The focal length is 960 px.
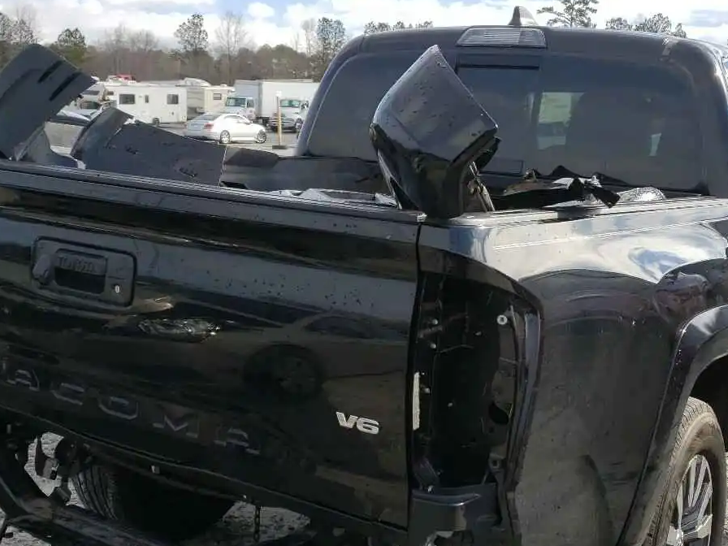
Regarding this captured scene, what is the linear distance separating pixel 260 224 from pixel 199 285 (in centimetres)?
23

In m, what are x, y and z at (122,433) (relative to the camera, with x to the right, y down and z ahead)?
(-0.63, 0.42, 2.46)

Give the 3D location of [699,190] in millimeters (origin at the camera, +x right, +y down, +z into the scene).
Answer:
(1234, -303, 3545)

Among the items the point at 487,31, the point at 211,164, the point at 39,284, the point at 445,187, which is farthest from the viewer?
the point at 487,31

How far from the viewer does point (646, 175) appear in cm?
366

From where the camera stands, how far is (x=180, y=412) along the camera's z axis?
2327 millimetres

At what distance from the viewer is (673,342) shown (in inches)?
102

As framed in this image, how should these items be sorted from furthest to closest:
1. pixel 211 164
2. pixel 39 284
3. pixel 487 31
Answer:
pixel 487 31
pixel 211 164
pixel 39 284

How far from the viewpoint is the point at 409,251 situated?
1997 millimetres

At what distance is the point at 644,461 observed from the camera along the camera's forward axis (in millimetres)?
2463

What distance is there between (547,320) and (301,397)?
22.5 inches

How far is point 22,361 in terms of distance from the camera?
262 cm

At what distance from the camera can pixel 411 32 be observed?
14.4 feet

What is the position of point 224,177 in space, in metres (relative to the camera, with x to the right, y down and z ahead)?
(-0.59, -0.40, 4.04)

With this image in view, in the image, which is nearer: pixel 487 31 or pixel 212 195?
pixel 212 195

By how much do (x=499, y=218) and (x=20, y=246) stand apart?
4.34 feet

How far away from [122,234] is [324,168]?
1.74 metres

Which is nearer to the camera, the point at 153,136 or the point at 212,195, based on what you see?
the point at 212,195

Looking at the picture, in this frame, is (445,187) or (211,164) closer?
(445,187)

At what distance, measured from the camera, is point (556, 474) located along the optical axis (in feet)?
7.06

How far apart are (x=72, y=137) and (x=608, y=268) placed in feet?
9.47

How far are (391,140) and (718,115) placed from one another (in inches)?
79.9

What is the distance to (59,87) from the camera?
9.98ft
